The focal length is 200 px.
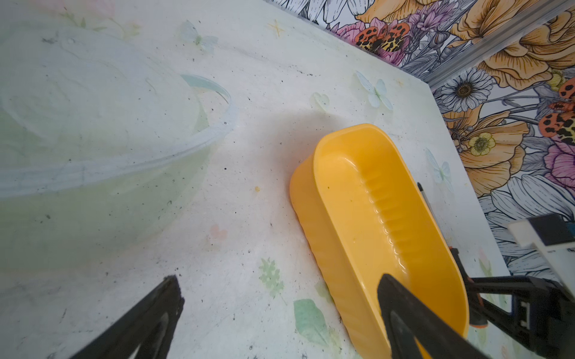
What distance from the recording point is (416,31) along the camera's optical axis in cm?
50.4

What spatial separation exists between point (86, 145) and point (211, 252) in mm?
129

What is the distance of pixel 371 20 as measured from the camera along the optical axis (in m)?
0.46

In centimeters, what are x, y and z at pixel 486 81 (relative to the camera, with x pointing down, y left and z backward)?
(-25.5, -60.6, -59.3)

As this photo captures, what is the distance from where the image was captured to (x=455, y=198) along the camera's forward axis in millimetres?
478

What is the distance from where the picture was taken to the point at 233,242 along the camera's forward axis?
0.19 m

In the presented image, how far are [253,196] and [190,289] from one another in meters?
0.10

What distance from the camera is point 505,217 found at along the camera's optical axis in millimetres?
557

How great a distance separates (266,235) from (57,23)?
0.26 meters

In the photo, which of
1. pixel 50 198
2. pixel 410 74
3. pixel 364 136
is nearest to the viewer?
pixel 50 198

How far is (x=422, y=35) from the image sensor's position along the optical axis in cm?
51.8

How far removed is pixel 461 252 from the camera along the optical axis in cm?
41.1

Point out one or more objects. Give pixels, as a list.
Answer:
- screwdriver (424,196)

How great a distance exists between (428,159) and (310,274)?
425 millimetres

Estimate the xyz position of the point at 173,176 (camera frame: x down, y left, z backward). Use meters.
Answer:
(0.002, 0.100, -0.186)

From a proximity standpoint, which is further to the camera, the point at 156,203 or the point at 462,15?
the point at 462,15

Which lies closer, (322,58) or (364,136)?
(364,136)

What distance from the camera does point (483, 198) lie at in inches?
23.38
